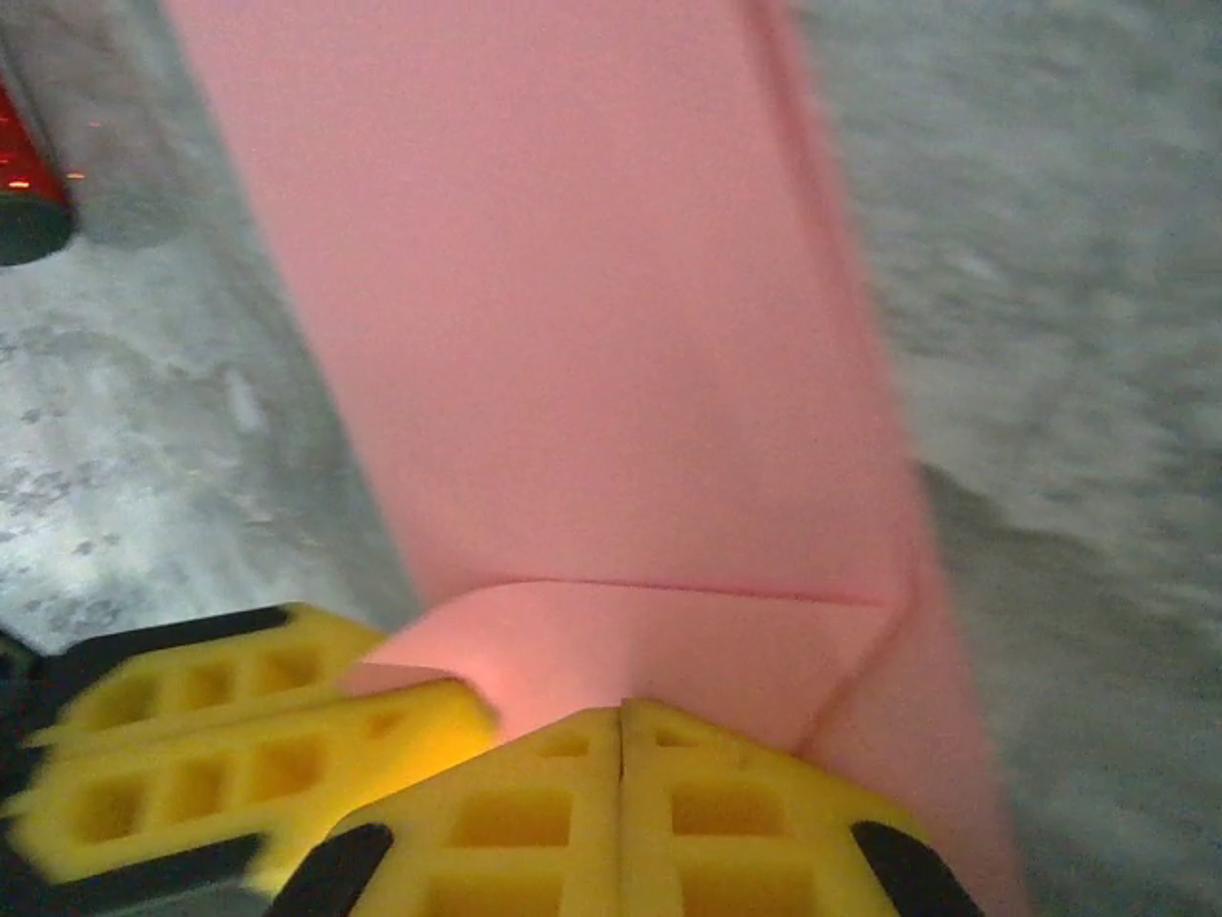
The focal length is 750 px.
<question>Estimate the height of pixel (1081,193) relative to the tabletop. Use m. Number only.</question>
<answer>0.000</answer>
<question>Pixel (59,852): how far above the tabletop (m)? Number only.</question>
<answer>0.060</answer>
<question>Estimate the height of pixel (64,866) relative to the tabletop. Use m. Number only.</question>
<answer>0.060</answer>
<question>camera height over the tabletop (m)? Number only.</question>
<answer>0.051</answer>
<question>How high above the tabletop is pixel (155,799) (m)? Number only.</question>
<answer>0.049</answer>
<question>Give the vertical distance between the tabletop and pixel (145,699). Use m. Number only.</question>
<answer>0.044</answer>
